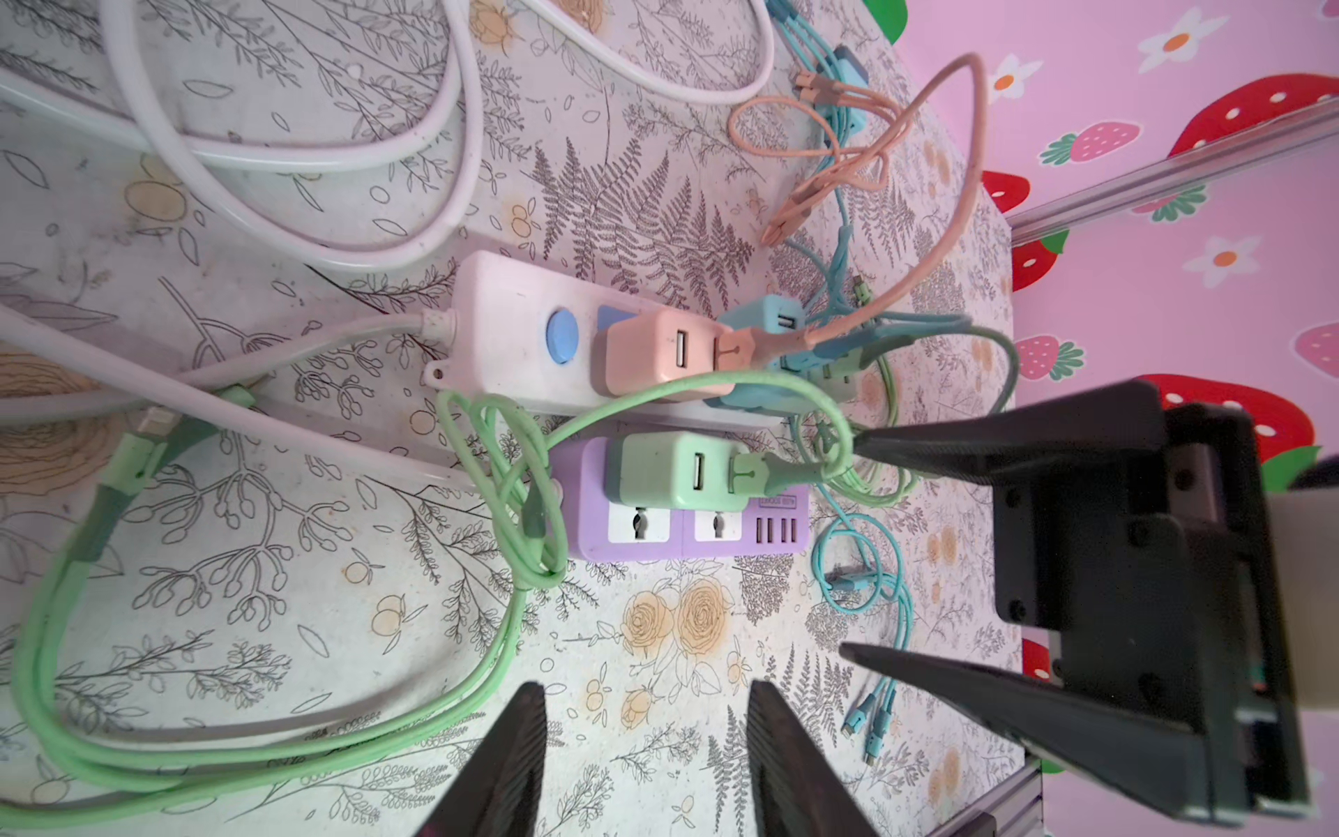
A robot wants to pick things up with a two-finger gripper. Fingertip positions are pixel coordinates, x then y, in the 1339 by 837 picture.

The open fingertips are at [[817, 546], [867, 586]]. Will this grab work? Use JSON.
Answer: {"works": false, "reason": "slips"}

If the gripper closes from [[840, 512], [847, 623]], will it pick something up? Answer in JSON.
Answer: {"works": true}

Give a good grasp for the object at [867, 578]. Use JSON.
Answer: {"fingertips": [[839, 504], [861, 622]]}

